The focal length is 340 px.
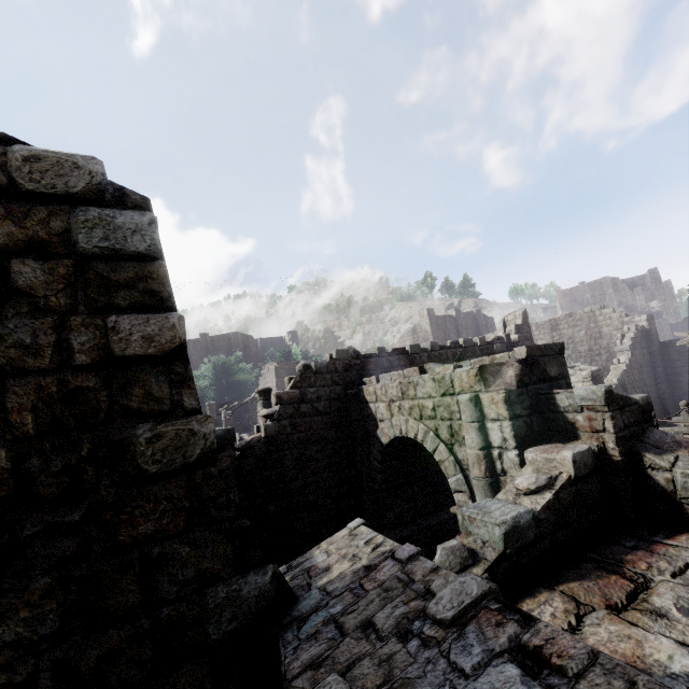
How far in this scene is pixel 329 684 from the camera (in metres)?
1.88

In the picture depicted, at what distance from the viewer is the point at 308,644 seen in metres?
2.45

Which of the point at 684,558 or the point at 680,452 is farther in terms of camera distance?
the point at 680,452

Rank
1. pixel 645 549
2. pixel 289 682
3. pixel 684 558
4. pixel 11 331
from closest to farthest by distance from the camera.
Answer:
pixel 289 682 < pixel 11 331 < pixel 684 558 < pixel 645 549

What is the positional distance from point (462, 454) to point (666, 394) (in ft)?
82.4

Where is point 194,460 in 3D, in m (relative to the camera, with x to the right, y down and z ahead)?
(-1.28, 0.99, 2.94)

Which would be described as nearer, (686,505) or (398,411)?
(686,505)

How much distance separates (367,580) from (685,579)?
3.78 m

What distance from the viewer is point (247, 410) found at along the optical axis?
165 feet

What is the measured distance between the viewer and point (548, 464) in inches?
211

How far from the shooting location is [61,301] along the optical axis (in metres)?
2.75

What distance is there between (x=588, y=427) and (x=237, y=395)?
39.8 metres

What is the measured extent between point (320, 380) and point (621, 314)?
25839mm

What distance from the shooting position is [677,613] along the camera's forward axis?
3404 millimetres

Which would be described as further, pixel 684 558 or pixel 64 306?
pixel 684 558

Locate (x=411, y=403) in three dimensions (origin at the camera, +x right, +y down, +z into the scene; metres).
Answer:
(1.61, 1.40, 8.22)

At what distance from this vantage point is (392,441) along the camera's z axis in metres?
9.18

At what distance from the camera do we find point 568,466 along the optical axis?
509 centimetres

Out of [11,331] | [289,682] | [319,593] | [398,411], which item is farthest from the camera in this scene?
[398,411]

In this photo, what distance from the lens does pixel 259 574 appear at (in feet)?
9.81

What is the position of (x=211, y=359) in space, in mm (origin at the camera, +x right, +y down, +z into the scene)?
(-15546, 1699, 40281)

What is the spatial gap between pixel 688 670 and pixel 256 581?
361 cm

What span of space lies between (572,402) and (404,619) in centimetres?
509
